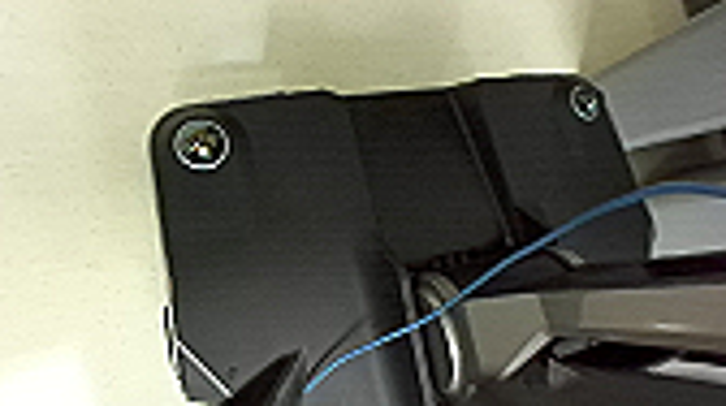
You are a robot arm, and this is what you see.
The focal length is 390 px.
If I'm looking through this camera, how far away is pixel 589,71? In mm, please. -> 997 mm
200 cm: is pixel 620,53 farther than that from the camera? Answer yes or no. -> no
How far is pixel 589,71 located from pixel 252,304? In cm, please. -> 101.3 cm
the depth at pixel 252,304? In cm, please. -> 39.8 cm
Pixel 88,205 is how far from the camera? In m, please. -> 0.626 m
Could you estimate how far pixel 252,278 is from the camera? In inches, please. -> 15.9 in
